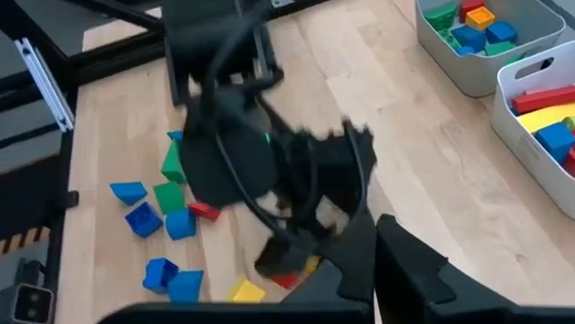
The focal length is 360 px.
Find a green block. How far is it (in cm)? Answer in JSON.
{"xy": [168, 191], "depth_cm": 46.6}
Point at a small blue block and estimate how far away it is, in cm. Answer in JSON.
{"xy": [144, 220], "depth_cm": 44.9}
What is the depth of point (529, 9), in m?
0.510
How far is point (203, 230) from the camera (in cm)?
45.5
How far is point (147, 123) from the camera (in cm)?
58.1
